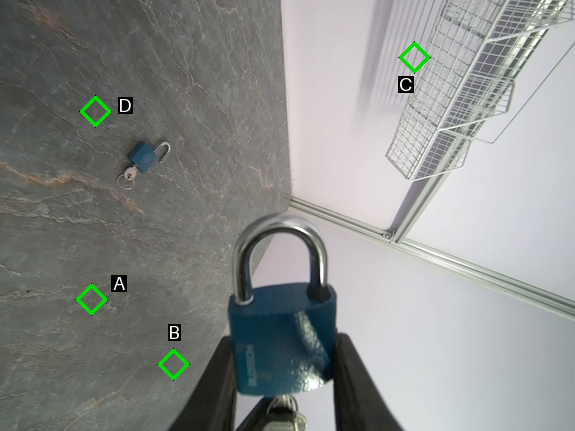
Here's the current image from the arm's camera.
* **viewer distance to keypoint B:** 49 cm
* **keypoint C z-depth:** 45 cm
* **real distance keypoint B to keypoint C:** 73 cm
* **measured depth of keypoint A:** 27 cm
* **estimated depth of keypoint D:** 21 cm
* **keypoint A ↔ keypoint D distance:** 19 cm
